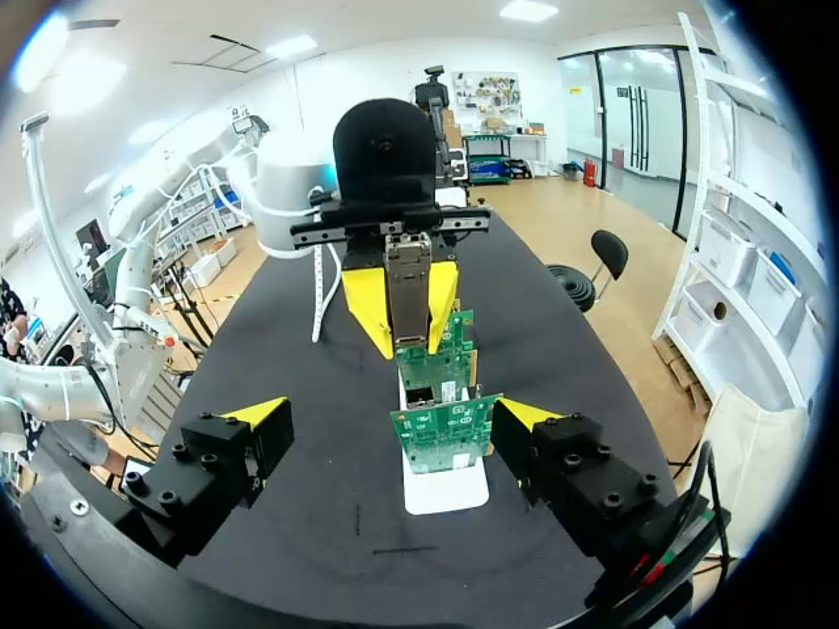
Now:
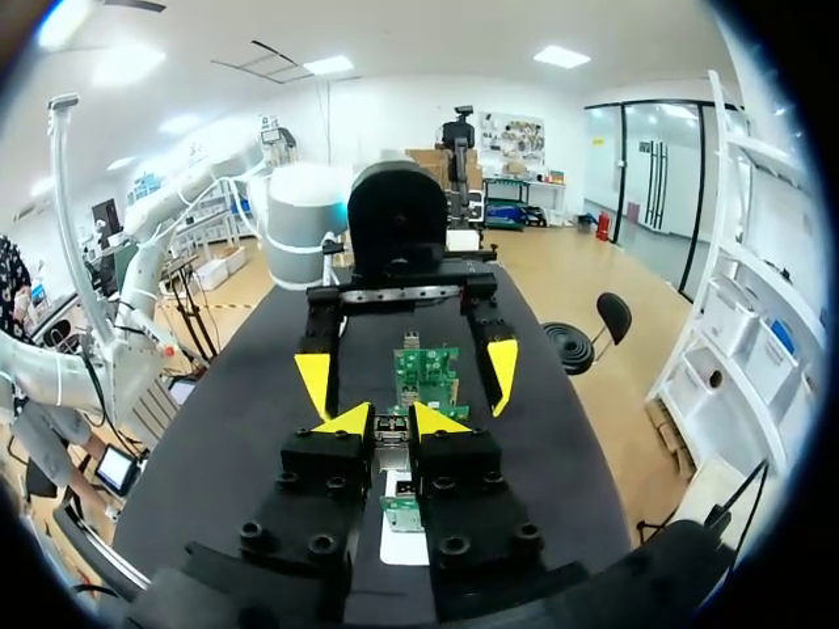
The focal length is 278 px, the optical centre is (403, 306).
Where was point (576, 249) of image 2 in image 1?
[564, 197]
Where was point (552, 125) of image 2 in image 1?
[526, 78]
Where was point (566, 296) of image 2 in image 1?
[560, 241]
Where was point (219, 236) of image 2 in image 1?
[206, 233]
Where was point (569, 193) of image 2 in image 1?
[551, 143]
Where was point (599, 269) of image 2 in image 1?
[590, 213]
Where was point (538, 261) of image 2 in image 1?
[527, 211]
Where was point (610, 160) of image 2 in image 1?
[589, 108]
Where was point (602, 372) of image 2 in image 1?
[605, 311]
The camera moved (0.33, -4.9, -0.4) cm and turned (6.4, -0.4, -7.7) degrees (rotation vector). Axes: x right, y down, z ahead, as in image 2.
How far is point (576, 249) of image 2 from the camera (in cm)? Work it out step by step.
Same point in image 1: (564, 197)
Lens distortion: too large to triangulate
Depth ≈ 300.3 cm
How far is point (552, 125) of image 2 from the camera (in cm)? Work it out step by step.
Same point in image 1: (526, 78)
Lens distortion: too large to triangulate
Depth ≈ 326.3 cm
